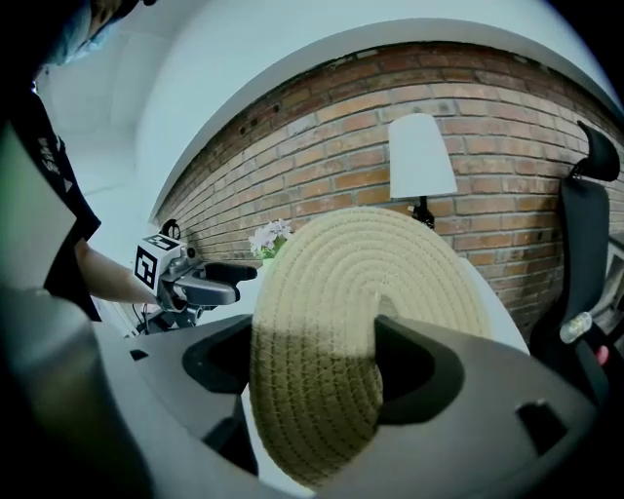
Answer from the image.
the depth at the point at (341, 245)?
About 10.1 centimetres
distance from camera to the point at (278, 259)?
About 9.0 centimetres
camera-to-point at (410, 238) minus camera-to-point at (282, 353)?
About 3.3 centimetres
